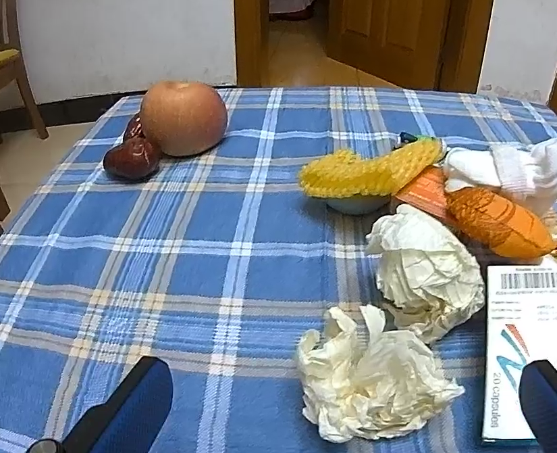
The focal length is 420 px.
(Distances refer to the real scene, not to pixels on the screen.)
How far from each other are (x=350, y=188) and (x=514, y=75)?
163.2 cm

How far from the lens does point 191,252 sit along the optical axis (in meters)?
0.267

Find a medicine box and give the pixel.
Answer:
[537,353]

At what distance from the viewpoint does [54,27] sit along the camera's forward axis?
1.481 meters

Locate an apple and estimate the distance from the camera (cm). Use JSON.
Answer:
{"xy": [183, 117], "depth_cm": 32.9}

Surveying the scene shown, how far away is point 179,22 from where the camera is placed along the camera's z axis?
148.4cm

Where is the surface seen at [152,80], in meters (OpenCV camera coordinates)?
(-0.555, -0.621, 1.656)

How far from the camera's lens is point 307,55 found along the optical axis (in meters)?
2.378

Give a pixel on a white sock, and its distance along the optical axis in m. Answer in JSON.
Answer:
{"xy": [529, 167], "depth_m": 0.212}

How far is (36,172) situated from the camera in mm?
1519

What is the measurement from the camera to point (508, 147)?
0.221 m

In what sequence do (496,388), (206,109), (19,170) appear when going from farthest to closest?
(19,170) > (206,109) > (496,388)

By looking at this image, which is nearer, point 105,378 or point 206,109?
point 105,378

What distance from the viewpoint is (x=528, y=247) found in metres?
0.179

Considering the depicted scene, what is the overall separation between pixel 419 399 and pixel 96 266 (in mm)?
216

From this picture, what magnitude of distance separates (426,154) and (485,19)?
4.858 ft

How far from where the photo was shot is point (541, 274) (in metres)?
0.176

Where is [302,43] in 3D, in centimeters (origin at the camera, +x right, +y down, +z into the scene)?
(12.3, -122.0, 259.1)

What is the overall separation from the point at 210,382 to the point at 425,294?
11.2cm

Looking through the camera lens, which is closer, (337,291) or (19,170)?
(337,291)
